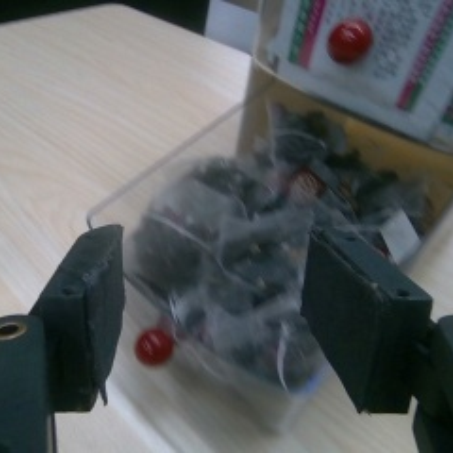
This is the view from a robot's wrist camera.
the red knob aperture needed: 0.6 inches
the red knob distance from lens: 6.9 inches
